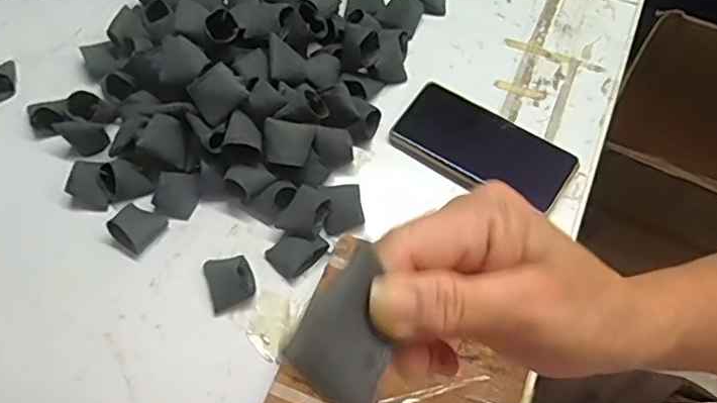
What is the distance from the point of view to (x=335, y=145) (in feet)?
1.694

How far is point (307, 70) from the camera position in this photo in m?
0.553

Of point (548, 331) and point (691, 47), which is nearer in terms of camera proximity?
point (548, 331)

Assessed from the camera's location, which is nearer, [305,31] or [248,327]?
[248,327]

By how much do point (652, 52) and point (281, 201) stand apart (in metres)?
0.883

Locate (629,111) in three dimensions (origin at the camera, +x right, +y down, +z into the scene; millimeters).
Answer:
(592, -196, 1242)

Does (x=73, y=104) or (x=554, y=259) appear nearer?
(x=554, y=259)

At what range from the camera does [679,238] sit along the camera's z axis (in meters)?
0.975

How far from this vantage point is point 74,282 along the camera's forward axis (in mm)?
501

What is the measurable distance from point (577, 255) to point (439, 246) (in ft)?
0.162

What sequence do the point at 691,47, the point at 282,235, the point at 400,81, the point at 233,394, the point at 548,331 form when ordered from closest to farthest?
the point at 548,331, the point at 233,394, the point at 282,235, the point at 400,81, the point at 691,47

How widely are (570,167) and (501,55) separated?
0.469 feet

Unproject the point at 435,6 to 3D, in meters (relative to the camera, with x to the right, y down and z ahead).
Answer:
(0.082, -0.206, 0.611)

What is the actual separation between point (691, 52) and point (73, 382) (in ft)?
3.549

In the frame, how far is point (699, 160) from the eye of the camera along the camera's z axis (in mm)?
1263

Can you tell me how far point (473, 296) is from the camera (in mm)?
184

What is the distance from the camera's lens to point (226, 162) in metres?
0.507

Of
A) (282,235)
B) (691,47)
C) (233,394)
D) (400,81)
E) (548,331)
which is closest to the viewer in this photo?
(548,331)

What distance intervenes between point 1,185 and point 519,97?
1.628ft

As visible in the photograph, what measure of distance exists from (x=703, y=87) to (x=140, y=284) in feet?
3.513

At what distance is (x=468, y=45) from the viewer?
0.594 meters

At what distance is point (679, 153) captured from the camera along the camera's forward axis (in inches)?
50.27

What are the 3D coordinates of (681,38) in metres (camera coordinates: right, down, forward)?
(0.575, -0.290, 1.011)
